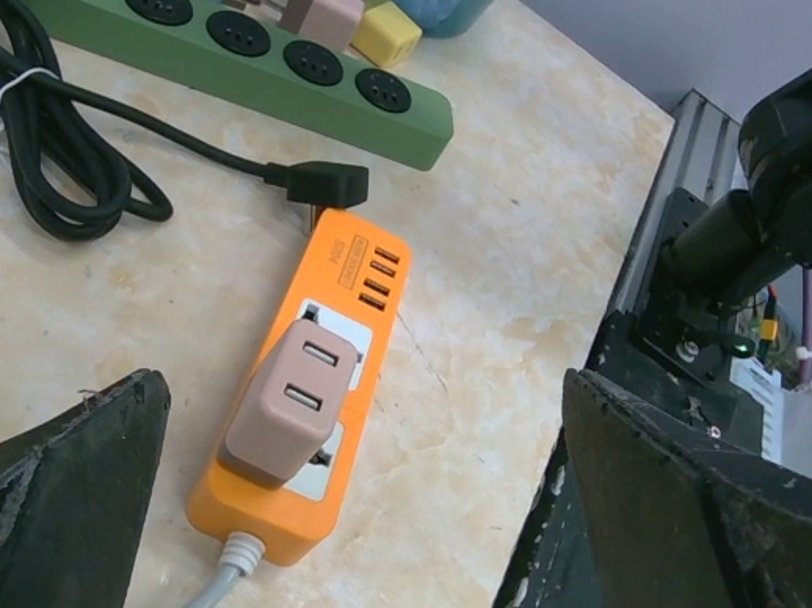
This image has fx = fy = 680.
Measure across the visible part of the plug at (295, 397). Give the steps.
Actual size: about 5.6 cm
Endpoints: (251, 480), (331, 333)
Size in the image = sqrt((331 - 251)^2 + (480 - 333)^2) = 167 px
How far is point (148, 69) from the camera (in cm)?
37.1
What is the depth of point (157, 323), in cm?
28.7
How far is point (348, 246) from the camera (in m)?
0.317
